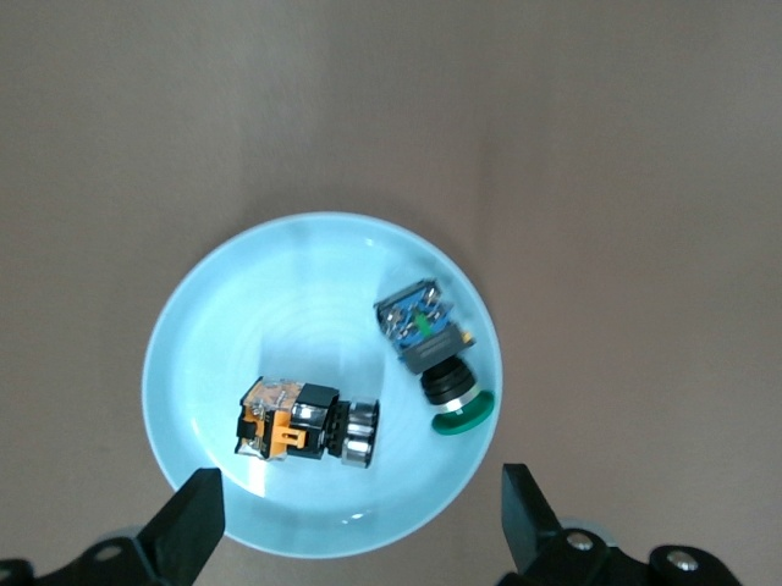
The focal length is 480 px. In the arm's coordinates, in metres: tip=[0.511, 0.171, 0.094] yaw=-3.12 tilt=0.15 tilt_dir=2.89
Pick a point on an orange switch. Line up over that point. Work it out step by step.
Orange switch: pixel (306, 421)
Where the gripper would land: (353, 406)
Offset right in the image ~ -0.023 m
Offset up in the image ~ -0.004 m
Image right, in the arm's axes = (cos(yaw), sin(yaw)) = (cos(-3.12), sin(-3.12)) = (-1.000, -0.022)
Image up, in the arm's axes = (-sin(yaw), cos(yaw)) = (0.022, -1.000)
Move = offset right * image right + offset up * image up = -0.023 * (-1.000, -0.022) + (-0.004) * (0.022, -1.000) = (0.023, 0.005) m
Goal = tip + move = (0.511, 0.171) + (0.023, 0.005) = (0.534, 0.176) m
Length of the move = sqrt(0.023**2 + 0.005**2) = 0.024 m
Already lined up (within 0.02 m)? 0.024 >= 0.02, so no
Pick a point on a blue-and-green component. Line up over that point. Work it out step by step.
Blue-and-green component: pixel (428, 342)
Where the gripper would land: (353, 406)
Offset right in the image ~ 0.039 m
Offset up in the image ~ 0.030 m
Image right, in the arm's axes = (cos(yaw), sin(yaw)) = (cos(-3.12), sin(-3.12)) = (-1.000, -0.022)
Image up, in the arm's axes = (-sin(yaw), cos(yaw)) = (0.022, -1.000)
Move = offset right * image right + offset up * image up = 0.039 * (-1.000, -0.022) + 0.030 * (0.022, -1.000) = (-0.038, -0.031) m
Goal = tip + move = (0.511, 0.171) + (-0.038, -0.031) = (0.473, 0.140) m
Length of the move = sqrt((-0.038)**2 + (-0.031)**2) = 0.049 m
Already lined up (within 0.02 m)? 0.049 >= 0.02, so no
